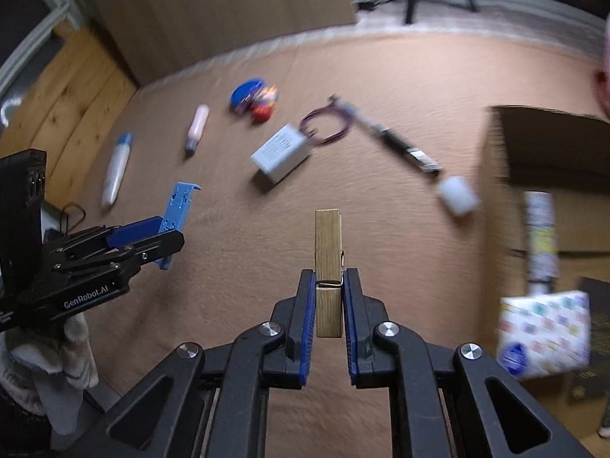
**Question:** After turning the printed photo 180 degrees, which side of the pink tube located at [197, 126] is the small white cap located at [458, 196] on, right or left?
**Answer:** Left.

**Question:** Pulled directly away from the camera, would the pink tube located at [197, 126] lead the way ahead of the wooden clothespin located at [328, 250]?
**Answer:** Yes.

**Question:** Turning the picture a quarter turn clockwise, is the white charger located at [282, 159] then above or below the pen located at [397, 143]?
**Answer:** Above.

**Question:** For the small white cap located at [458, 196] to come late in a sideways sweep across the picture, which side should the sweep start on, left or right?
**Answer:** Left.

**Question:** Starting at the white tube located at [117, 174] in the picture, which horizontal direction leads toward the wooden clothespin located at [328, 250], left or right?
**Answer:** Right.

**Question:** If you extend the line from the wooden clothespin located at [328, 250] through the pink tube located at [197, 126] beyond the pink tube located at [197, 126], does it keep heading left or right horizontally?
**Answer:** Left.

